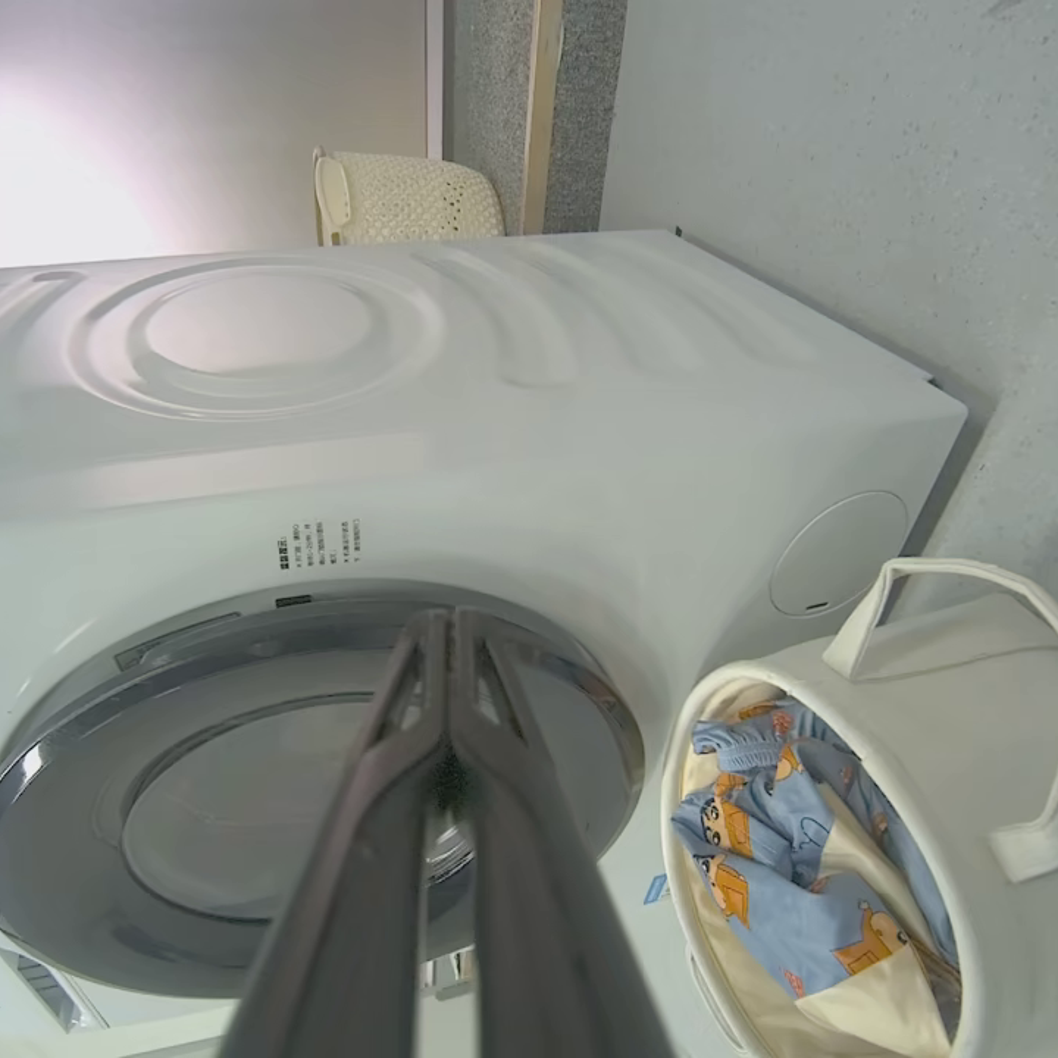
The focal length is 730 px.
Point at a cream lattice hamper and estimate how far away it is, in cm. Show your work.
Position in the image: (406, 199)
Edges: (315, 198), (495, 191)
Apparent size = √((495 - 315)² + (198 - 191)²) = 180 px
Physical size ≈ 25.2 cm
Depth = focal length · physical size / apparent size = 730 · 25.2 / 180 = 102.2 cm
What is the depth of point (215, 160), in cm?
113.0
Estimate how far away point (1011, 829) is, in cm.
30.4
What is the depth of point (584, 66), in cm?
88.1
